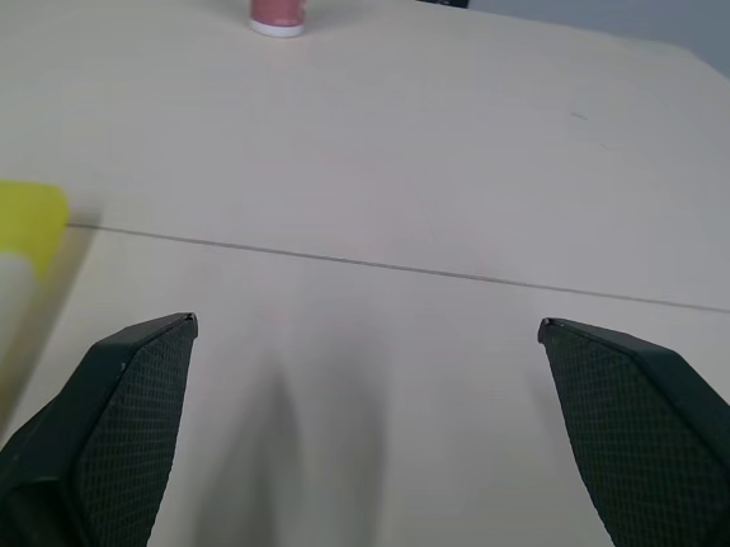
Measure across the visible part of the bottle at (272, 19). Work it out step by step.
True span ≈ 4.0 cm
Edge pixels: (252, 19), (304, 19)
Apparent span = 304 - 252 = 52 px
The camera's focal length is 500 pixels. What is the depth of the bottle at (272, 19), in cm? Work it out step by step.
Depth = focal length × true span / apparent span = 500 × 4.0 / 52 = 38.5 cm
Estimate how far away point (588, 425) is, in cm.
8.4
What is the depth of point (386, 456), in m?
0.14
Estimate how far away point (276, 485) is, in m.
0.13
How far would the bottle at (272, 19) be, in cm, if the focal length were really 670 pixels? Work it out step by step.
Depth = focal length × true span / apparent span = 670 × 4.0 / 52 = 51.5 cm
